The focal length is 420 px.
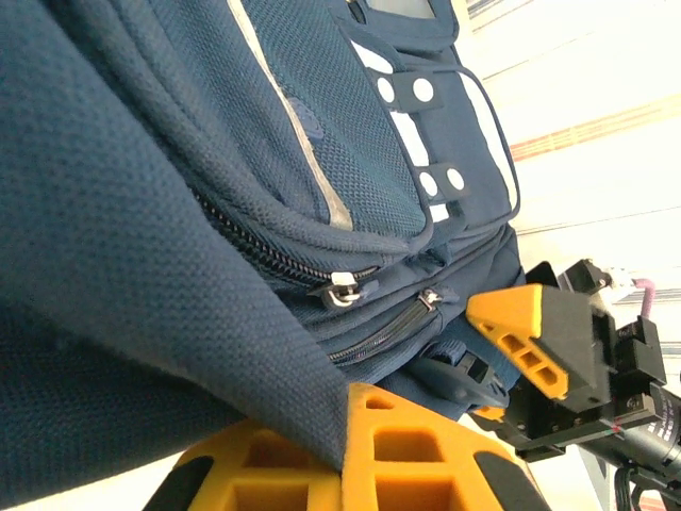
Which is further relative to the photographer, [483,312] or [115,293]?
[483,312]

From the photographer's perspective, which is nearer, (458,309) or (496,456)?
(496,456)

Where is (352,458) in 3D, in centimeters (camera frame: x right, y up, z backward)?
(0.2, -3.0, -6.2)

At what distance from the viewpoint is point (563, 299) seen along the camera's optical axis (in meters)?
0.20

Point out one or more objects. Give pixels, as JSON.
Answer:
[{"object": "black strap buckle", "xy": [468, 373]}]

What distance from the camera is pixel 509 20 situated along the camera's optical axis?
0.55m

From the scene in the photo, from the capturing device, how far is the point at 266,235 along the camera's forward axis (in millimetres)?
93

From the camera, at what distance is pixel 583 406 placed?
0.623ft

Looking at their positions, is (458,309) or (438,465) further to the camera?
(458,309)

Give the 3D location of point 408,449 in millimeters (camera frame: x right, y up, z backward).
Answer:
(13, -34, -73)

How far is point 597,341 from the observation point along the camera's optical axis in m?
0.20

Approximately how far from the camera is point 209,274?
5.6cm

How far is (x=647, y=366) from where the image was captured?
0.640ft

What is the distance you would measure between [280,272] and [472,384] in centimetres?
11.7

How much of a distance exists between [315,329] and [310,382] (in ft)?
0.17

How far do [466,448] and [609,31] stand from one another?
0.60 m

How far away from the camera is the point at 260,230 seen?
0.09 m

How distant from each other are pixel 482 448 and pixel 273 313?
0.04 metres
